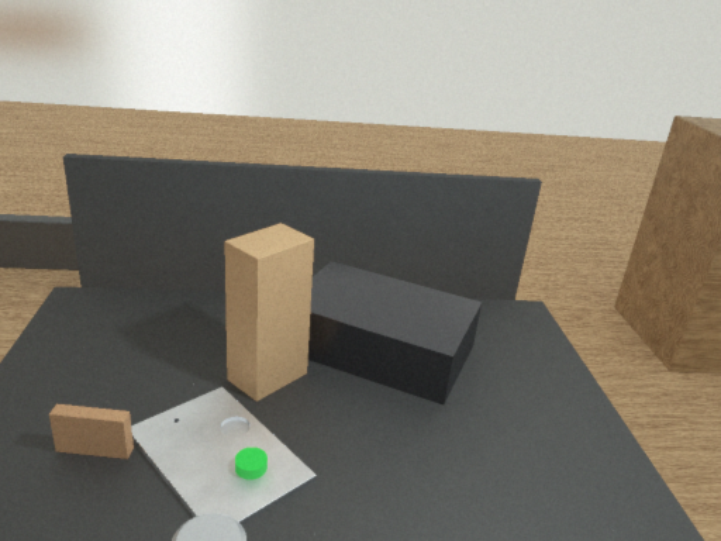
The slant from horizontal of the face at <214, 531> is 0°.
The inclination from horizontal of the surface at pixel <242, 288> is 90°.
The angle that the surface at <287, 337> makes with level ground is 90°.
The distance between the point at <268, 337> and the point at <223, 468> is 16 centimetres.
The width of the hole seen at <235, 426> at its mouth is 3 centimetres.
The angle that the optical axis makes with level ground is 27°.
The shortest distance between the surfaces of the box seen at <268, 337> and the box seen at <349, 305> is 1 centimetre.
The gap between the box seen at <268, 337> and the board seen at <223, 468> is 2 centimetres.
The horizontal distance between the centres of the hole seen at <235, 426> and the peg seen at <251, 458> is 7 centimetres.
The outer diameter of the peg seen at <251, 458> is 3 centimetres.
